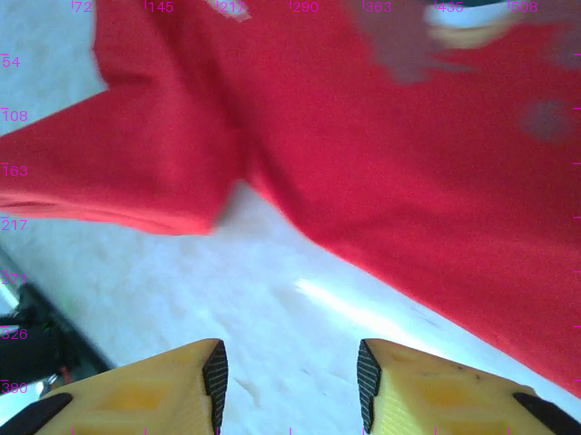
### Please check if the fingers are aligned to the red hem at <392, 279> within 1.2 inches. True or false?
False.

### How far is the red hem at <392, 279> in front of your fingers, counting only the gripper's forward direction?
3 inches.

